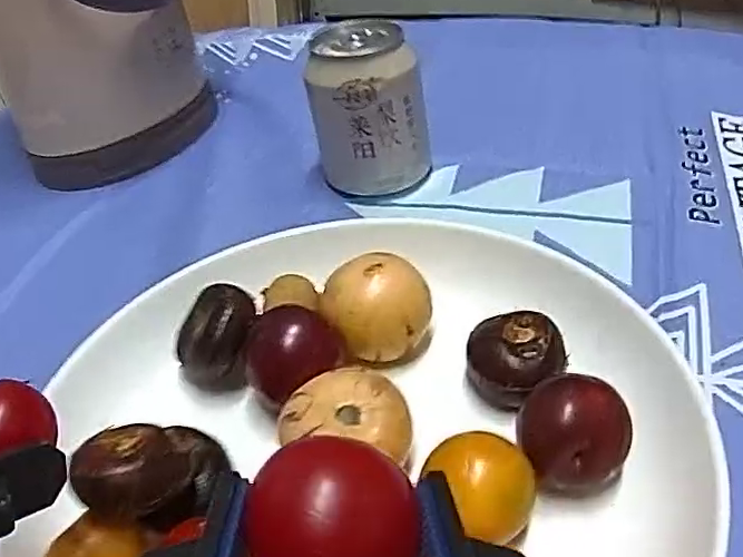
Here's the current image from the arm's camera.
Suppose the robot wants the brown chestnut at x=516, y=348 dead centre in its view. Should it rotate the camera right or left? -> right
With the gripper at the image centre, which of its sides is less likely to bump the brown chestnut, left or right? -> left
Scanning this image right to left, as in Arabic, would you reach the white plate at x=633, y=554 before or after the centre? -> before
